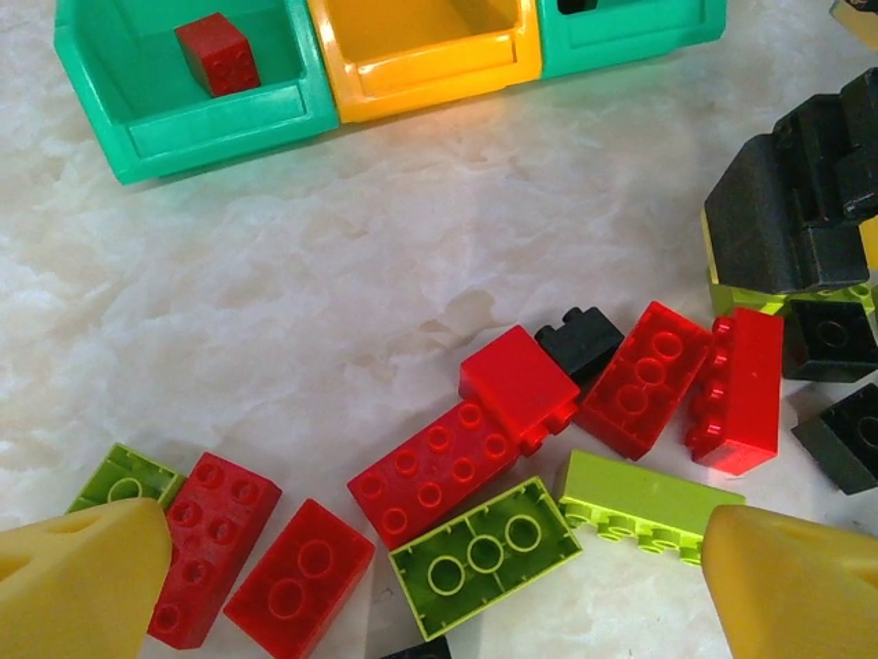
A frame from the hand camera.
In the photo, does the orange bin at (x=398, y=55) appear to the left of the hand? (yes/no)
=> Yes
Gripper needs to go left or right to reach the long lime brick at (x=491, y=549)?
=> right
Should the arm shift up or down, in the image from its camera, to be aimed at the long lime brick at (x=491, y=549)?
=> down
